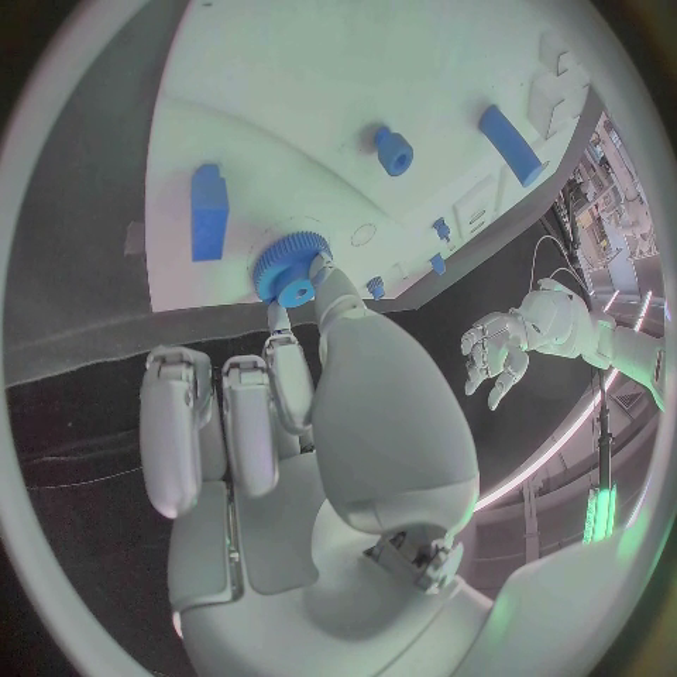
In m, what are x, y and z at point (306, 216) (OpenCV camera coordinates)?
(-0.015, -0.060, 0.108)

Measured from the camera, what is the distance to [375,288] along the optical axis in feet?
0.786

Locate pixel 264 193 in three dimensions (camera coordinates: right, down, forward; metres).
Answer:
(-0.033, -0.057, 0.081)

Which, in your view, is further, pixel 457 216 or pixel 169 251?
pixel 457 216

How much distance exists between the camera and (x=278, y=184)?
0.261 feet

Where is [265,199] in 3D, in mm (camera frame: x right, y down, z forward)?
(-33, -56, 84)

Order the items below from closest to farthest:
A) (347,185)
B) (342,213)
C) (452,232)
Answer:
(347,185), (342,213), (452,232)

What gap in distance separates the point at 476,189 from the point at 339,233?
0.151m

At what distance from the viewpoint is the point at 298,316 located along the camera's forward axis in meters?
0.248

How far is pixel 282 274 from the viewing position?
12.2cm

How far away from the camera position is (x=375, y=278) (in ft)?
0.786

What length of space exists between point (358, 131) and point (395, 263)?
18.4 centimetres

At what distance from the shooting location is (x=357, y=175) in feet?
0.268

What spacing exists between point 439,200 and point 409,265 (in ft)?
0.390

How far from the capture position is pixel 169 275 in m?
0.089

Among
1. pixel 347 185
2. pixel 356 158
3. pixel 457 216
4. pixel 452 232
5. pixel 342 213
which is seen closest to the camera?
pixel 356 158

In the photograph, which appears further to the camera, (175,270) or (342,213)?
(342,213)

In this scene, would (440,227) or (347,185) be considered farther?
(440,227)

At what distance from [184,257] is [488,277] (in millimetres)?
851

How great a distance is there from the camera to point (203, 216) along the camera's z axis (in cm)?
4.7

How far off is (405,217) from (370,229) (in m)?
0.030

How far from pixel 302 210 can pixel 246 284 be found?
66 millimetres

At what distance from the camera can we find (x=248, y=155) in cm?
6.0
